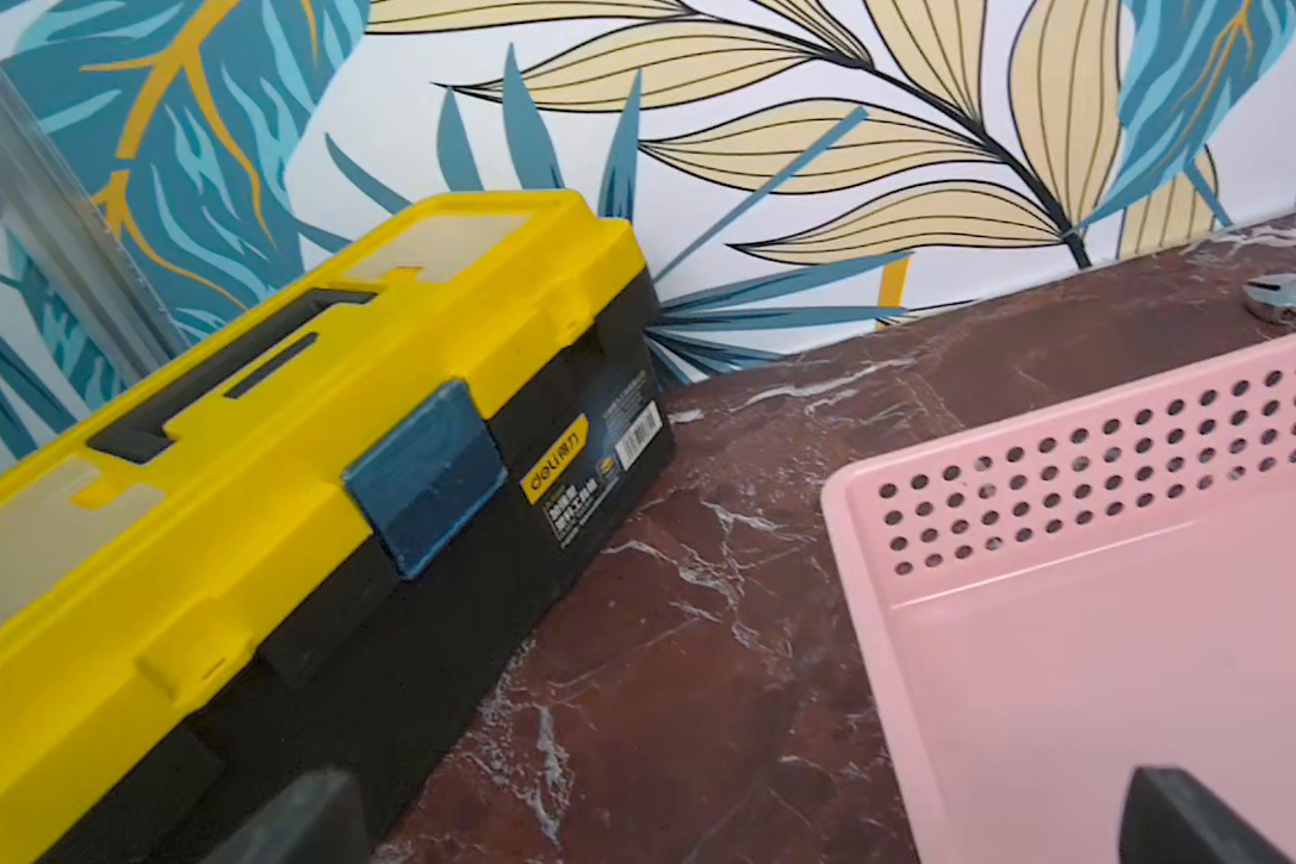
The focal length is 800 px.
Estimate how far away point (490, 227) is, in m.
0.444
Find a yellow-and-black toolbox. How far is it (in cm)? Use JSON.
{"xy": [217, 505], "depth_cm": 29.2}
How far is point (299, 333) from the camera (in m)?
0.394
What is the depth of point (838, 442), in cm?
50.7
